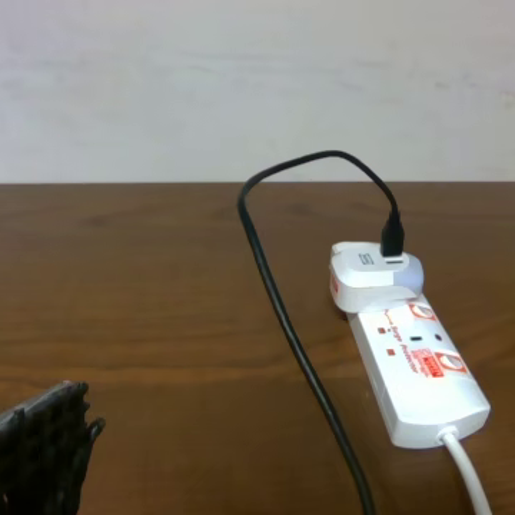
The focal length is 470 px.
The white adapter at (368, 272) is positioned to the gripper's right.
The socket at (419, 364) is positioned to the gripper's right.
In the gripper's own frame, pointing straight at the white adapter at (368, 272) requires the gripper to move down.
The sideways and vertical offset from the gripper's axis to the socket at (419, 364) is 7.2 centimeters right and 12.0 centimeters down.
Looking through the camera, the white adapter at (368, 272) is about 34.3 centimeters away.
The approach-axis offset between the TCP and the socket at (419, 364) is 17.6 centimeters.
